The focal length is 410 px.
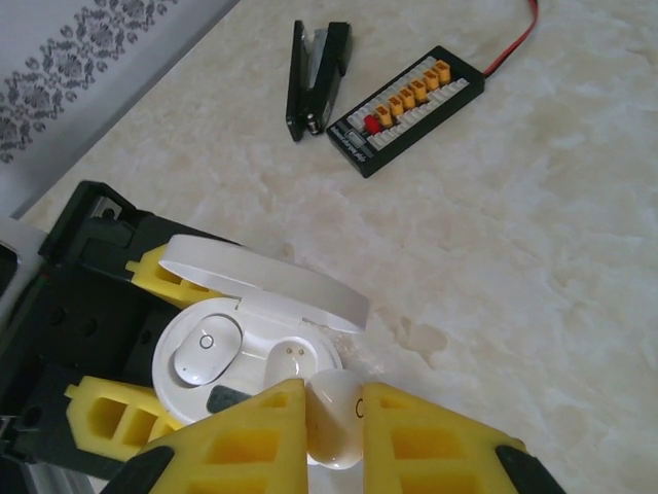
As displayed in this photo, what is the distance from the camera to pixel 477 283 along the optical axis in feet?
1.016

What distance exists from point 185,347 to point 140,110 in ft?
1.777

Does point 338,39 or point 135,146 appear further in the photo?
point 135,146

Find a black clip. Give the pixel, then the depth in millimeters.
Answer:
(317, 77), 428 millimeters

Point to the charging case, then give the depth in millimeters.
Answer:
[251,345], 124 millimeters

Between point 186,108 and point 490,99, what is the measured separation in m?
0.373

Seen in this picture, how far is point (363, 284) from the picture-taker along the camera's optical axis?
341 mm

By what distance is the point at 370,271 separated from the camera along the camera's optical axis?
0.344 m

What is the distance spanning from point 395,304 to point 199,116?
0.356 metres

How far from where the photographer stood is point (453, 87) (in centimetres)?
37.4

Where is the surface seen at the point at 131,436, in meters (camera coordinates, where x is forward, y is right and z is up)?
(0.121, -0.060, -0.056)

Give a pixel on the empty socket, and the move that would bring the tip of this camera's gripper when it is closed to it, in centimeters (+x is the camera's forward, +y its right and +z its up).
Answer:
(291, 360), offset (3.0, -1.2, 0.2)

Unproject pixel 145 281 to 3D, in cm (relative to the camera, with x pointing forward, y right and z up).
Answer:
(13.6, -6.2, -1.0)

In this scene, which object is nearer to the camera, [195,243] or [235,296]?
[195,243]

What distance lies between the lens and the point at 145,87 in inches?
24.21

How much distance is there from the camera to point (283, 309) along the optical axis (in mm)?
118

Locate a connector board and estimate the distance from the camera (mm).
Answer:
(406, 109), 385 mm

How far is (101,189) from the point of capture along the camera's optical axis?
0.158 m

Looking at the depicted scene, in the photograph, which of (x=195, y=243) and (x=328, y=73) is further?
(x=328, y=73)

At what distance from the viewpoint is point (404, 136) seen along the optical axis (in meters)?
0.371

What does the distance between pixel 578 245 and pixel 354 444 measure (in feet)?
0.918
